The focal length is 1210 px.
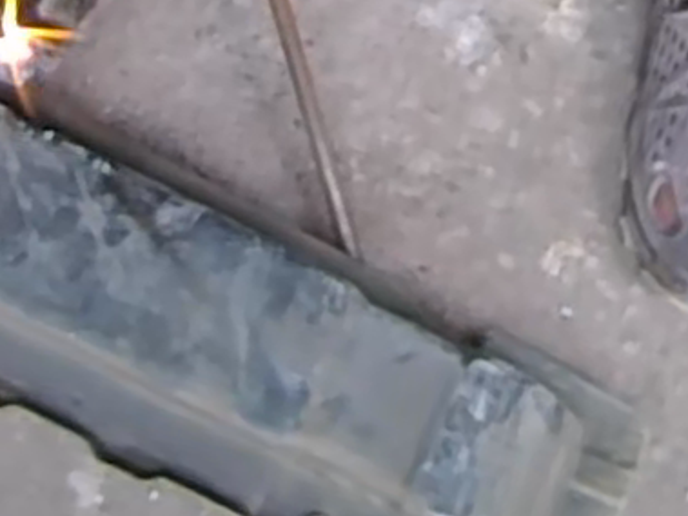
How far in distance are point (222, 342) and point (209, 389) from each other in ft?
0.06

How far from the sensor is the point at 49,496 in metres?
0.53

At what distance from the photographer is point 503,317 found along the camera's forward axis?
0.57 m

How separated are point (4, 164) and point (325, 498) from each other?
19.4cm

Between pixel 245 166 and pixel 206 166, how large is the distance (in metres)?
0.02

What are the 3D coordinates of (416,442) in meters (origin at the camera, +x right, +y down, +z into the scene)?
(0.027, 0.071, 0.486)

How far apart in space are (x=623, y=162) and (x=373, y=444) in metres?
0.21

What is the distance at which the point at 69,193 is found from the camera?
0.46m

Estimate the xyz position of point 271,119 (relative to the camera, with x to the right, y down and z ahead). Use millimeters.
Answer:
(-36, -68, 589)

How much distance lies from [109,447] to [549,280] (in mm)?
223

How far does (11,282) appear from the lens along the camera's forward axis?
1.494ft

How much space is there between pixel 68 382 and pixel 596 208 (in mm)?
269

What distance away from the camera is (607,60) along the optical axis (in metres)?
0.62

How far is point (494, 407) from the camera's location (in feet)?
1.62

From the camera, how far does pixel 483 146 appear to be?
0.60m

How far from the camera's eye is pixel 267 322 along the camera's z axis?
475 mm

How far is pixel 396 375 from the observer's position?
48.8 cm

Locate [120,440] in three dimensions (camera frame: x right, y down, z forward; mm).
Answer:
(-92, 74, 497)
